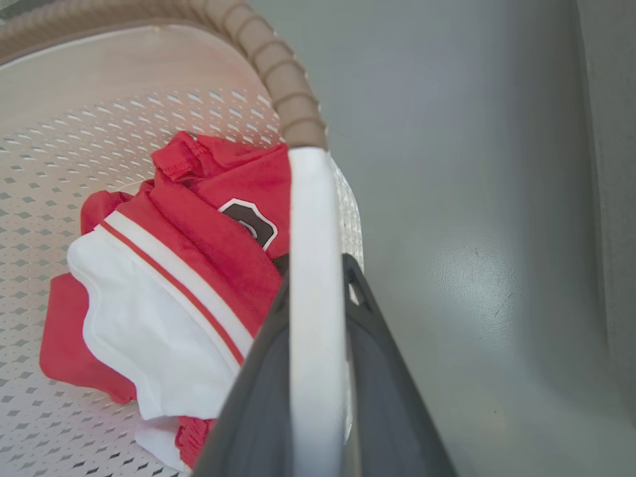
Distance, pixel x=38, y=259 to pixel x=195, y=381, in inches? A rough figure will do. 7 in.
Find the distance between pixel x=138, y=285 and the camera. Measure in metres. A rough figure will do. 0.18 m.
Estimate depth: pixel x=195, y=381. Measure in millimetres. 168 mm.
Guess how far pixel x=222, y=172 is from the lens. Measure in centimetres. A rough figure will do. 20 cm.
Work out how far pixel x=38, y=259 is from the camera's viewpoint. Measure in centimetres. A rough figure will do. 24 cm.
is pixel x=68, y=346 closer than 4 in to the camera No.
